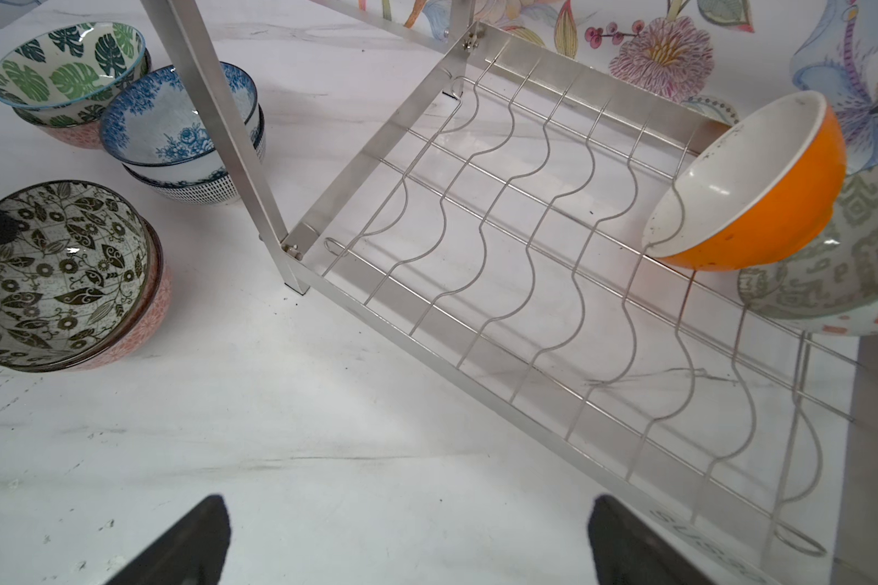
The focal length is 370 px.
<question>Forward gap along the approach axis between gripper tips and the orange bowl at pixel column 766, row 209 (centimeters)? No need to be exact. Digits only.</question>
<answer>15</answer>
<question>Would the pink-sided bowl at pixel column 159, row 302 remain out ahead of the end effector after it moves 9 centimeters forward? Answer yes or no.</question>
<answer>yes</answer>
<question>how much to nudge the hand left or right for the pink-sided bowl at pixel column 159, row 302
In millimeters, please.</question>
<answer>left: 168</answer>
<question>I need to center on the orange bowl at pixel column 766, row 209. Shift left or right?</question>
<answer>right</answer>
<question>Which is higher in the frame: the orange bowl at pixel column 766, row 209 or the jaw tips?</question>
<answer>the orange bowl at pixel column 766, row 209</answer>
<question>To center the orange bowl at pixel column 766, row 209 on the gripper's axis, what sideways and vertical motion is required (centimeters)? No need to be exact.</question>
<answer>right: 20 / up: 4</answer>
